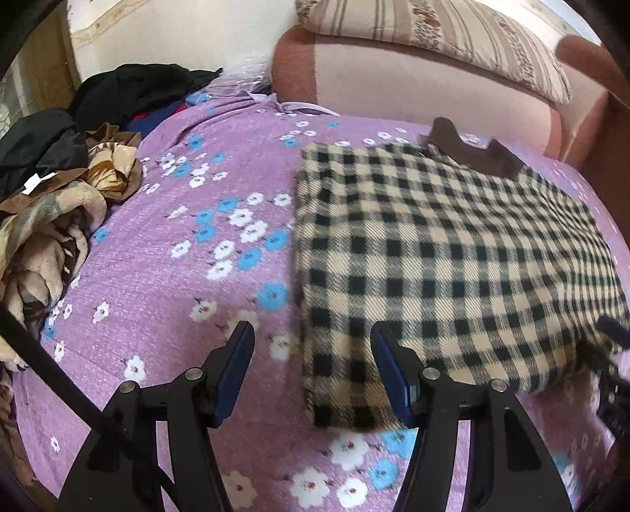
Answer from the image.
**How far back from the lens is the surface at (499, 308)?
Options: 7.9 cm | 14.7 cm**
14.7 cm

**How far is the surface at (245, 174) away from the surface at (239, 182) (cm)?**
1.6 cm

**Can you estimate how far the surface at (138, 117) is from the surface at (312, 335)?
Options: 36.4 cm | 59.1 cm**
59.1 cm

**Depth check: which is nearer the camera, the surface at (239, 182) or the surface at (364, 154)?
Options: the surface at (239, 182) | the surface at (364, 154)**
the surface at (364, 154)

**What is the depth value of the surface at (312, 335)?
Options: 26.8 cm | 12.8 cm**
12.8 cm

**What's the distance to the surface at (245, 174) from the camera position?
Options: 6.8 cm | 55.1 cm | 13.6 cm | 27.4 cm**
27.4 cm

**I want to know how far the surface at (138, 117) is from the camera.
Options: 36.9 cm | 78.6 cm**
36.9 cm

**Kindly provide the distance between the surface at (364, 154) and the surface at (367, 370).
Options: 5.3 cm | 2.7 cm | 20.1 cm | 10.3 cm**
20.1 cm

